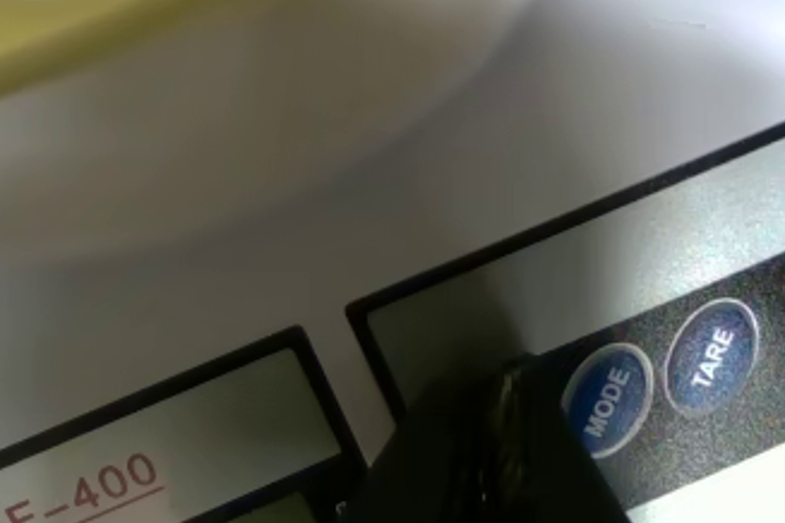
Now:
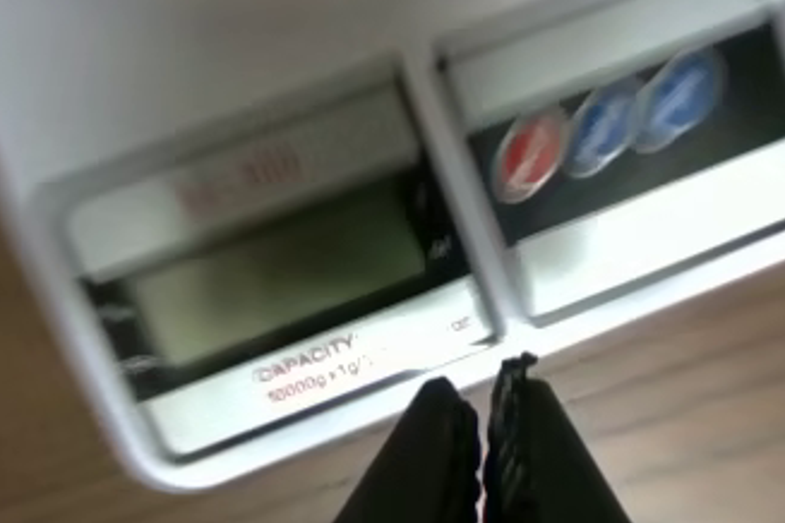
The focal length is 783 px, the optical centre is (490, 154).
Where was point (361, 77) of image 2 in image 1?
[241, 336]
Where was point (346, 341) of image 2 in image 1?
out of view
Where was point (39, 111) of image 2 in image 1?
out of view
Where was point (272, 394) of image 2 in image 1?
out of view
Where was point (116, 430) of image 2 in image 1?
out of view
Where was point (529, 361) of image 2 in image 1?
out of view
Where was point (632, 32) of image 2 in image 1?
[653, 247]
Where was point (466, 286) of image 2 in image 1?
out of view
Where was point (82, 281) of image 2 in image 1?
out of view
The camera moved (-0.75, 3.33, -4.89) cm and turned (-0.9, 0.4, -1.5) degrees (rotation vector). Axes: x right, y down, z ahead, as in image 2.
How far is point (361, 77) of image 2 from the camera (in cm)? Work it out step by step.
Same point in image 1: (241, 336)
Lens distortion: small
Without the rotation = (241, 336) rotated by (0.9, -0.4, 1.5) degrees = (231, 317)
Shift in y = 317 - 77 = 240 px
Pixels from centre = 317 - 154 = 163 px
Depth = (focal length * move down - pixels from centre * move ahead) / shift = (783 * 3.33 - 163 * (-4.89)) / 240 = (2607.39 - (-797.07)) / 240 = 3404.46 / 240 = 14.2 cm
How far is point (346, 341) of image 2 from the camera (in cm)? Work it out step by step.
Same point in image 1: out of view, so can't triangulate
Estimated depth ≈ 14.7 cm
